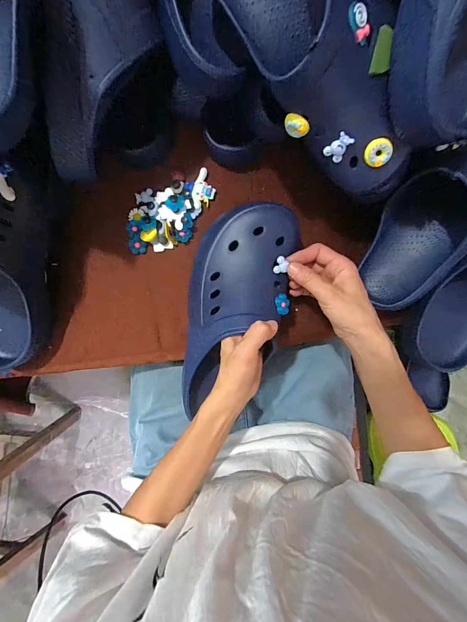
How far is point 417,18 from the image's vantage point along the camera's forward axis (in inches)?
8.41

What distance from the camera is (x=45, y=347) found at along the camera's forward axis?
40.1cm

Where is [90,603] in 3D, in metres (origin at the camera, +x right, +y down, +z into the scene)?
(-0.111, 0.228, 0.230)

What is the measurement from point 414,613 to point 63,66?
510 mm

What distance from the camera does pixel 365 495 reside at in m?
0.323

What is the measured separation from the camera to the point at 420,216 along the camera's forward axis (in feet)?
1.235

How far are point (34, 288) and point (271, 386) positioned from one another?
15.46 inches

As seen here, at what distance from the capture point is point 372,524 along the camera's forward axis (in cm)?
28.2

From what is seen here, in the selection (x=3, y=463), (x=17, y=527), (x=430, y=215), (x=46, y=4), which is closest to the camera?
(x=46, y=4)

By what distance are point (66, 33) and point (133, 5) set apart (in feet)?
0.206

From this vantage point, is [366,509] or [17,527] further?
[17,527]

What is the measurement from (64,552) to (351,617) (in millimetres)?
278

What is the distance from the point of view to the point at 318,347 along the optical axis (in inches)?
20.51

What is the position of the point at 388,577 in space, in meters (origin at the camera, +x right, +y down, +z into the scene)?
(0.120, 0.206, 0.228)

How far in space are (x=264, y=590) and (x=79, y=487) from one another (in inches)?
43.10

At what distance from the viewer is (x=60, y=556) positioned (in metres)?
0.297

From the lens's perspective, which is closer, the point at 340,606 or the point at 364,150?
the point at 340,606

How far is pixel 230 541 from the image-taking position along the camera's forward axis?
0.258 meters

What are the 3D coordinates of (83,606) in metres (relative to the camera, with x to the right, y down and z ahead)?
(-0.115, 0.226, 0.226)

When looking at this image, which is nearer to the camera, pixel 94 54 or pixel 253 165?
pixel 94 54

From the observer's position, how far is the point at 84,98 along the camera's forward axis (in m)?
0.279

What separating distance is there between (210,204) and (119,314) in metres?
0.205

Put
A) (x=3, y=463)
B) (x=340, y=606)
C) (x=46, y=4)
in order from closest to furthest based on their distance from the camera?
(x=340, y=606), (x=46, y=4), (x=3, y=463)
